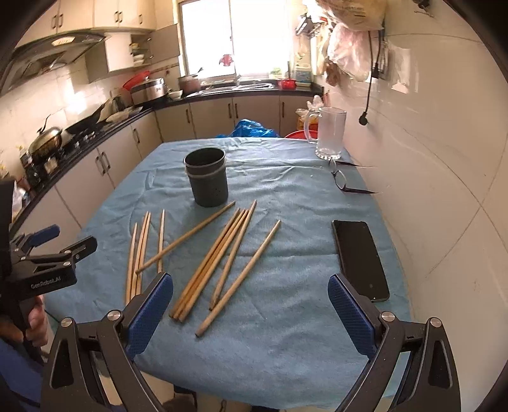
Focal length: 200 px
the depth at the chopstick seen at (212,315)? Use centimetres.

22.8

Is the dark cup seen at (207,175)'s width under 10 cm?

Yes.

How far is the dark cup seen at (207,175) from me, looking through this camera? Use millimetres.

339

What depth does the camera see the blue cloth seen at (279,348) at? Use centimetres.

19.8

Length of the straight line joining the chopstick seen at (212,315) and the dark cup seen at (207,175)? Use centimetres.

23.5

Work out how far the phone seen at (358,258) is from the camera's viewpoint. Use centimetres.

27.6

